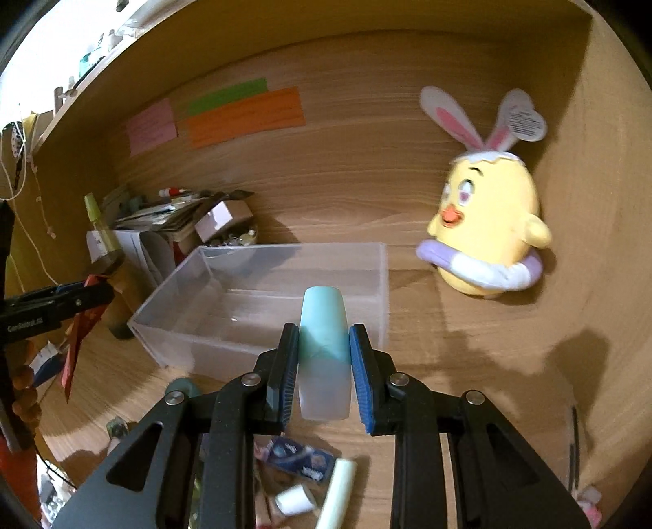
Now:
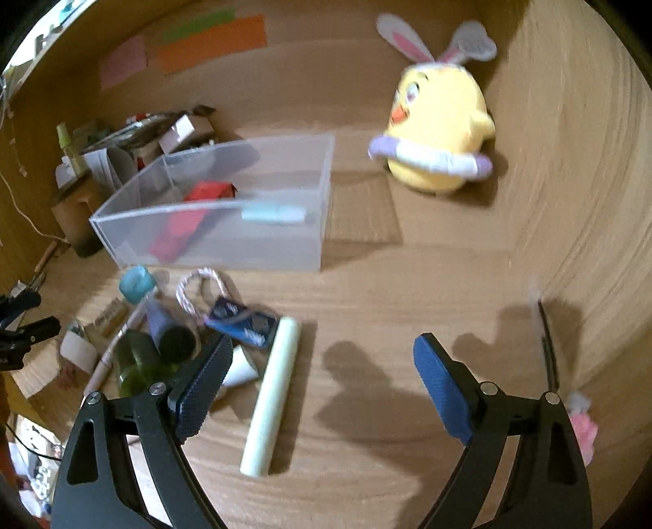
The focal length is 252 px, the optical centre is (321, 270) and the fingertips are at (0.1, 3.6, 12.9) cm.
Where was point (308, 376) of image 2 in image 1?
[363, 505]
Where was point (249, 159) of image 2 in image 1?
[297, 260]
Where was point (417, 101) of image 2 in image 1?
[472, 202]
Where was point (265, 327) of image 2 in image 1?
[322, 464]
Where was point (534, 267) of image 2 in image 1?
[575, 372]
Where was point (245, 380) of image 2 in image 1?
[302, 511]
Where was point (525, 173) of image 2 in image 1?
[574, 273]
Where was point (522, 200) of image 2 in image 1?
[570, 301]
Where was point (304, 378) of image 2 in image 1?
[358, 508]
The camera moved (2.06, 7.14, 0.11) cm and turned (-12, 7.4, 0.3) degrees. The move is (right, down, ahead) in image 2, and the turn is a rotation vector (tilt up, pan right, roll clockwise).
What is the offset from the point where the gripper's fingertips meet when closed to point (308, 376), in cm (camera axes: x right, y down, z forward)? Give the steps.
Same point in image 1: (363, 505)
Lens distortion: too large to triangulate
Estimated depth ≈ 15.4 cm
Right of the camera ≈ -0.9 cm
Down from the camera ≈ 6.9 cm
Offset = (right, down, depth) − fingertips = (-0.9, 6.9, 15.4) − (0.1, 3.6, 12.9) = (-1.0, 3.3, 2.5) cm
If I closed now, would that point be between the fingertips? no
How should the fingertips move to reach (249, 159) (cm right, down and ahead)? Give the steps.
Same point in image 1: (297, 260)
Lens distortion: too large to triangulate
Estimated depth ≈ 29.6 cm
Right of the camera ≈ -9.5 cm
Down from the camera ≈ -14.4 cm
Offset = (right, down, depth) − fingertips = (-9.5, -14.4, 29.6) − (0.1, 3.6, 12.9) = (-9.6, -18.0, 16.7) cm
If I closed now, would that point be between the fingertips? no
